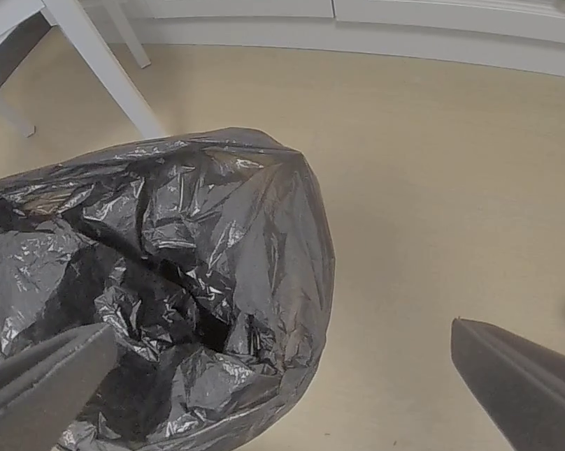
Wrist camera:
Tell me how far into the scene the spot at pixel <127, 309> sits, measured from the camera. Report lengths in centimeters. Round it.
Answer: 30
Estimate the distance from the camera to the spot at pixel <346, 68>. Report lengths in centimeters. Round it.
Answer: 61
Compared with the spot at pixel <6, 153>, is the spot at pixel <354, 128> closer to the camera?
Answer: yes
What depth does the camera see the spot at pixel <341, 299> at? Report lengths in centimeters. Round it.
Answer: 45
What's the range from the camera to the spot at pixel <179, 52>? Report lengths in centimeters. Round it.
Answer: 73
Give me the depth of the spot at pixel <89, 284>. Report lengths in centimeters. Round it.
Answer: 27
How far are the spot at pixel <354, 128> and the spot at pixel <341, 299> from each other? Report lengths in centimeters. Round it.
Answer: 26
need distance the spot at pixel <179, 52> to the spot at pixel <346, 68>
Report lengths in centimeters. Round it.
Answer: 39
